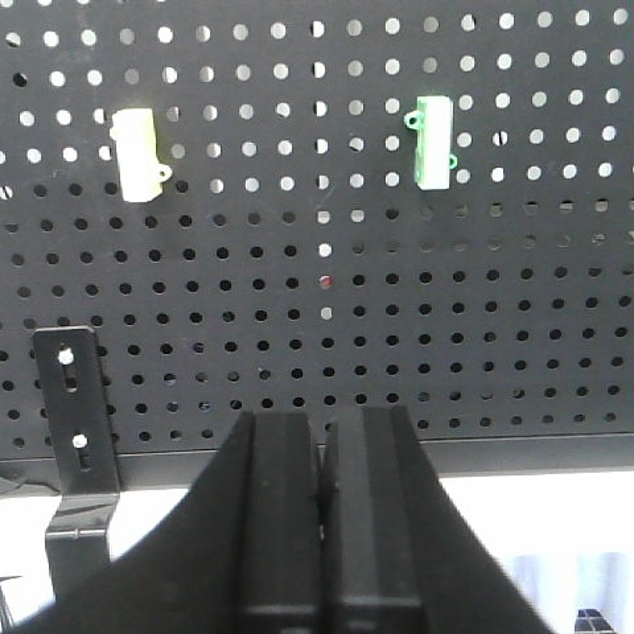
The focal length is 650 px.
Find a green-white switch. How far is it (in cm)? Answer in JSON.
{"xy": [431, 119], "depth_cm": 27.6}
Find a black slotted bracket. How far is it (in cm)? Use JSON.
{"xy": [554, 309], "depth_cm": 32.2}
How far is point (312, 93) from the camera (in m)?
0.288
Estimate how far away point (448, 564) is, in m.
0.073
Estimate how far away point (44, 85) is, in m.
0.286
